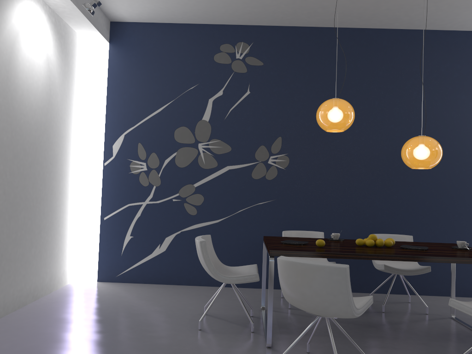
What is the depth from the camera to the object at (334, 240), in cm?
422.6
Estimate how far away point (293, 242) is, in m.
3.799
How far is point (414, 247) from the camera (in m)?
3.740
